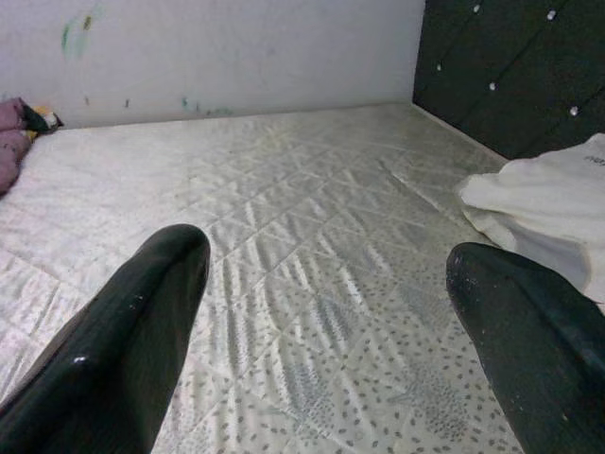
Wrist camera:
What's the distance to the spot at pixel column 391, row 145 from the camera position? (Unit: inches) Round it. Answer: Depth: 46 inches.
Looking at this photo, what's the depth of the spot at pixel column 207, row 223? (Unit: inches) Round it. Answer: I'd estimate 32 inches.
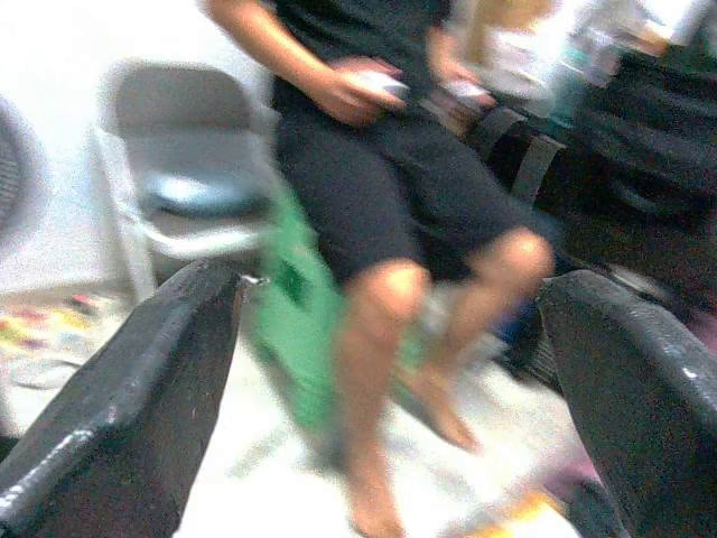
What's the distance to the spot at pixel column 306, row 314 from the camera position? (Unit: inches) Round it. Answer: Depth: 39 inches.
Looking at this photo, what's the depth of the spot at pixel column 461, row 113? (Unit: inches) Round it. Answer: I'd estimate 38 inches.
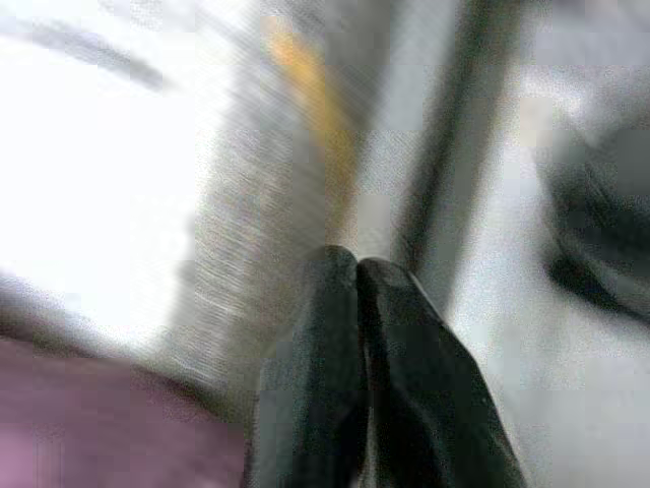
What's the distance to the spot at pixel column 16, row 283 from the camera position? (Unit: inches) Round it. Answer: Depth: 6 inches.
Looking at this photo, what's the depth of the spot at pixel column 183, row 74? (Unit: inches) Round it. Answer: I'd estimate 5 inches.
